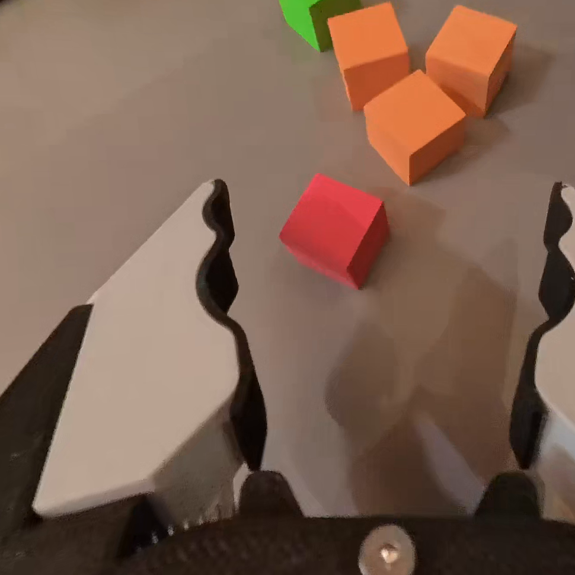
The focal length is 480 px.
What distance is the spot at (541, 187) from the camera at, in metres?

The spot at (541, 187) lies at roughly 0.156 metres from the camera.

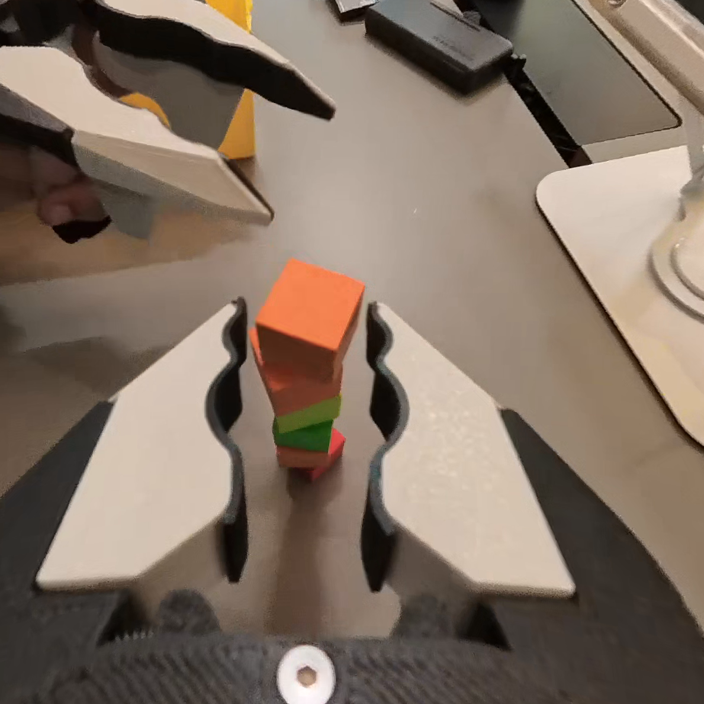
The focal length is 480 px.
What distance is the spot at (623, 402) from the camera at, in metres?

The spot at (623, 402) lies at roughly 0.299 metres from the camera.

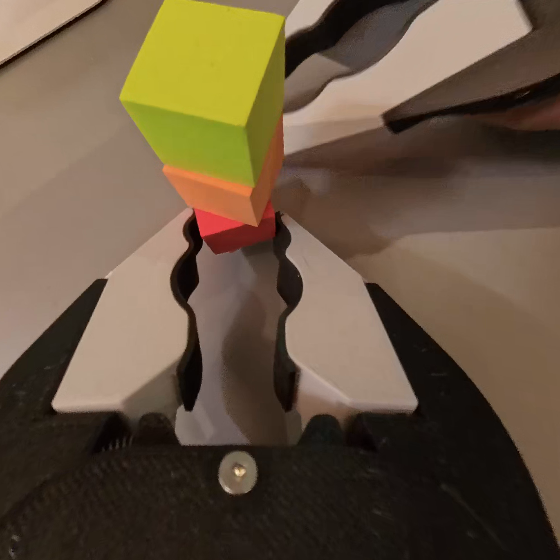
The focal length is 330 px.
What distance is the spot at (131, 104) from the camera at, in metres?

The spot at (131, 104) lies at roughly 0.056 metres from the camera.

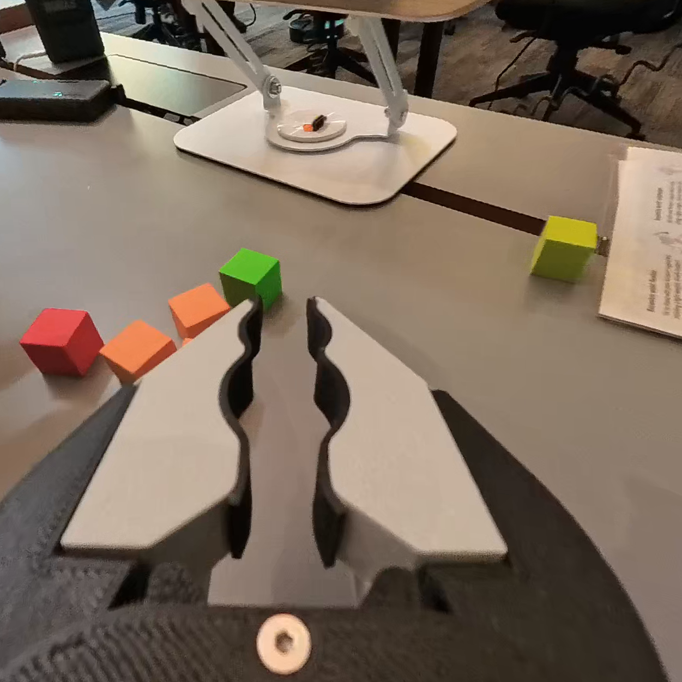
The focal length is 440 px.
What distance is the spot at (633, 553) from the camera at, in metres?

The spot at (633, 553) lies at roughly 0.177 metres from the camera.

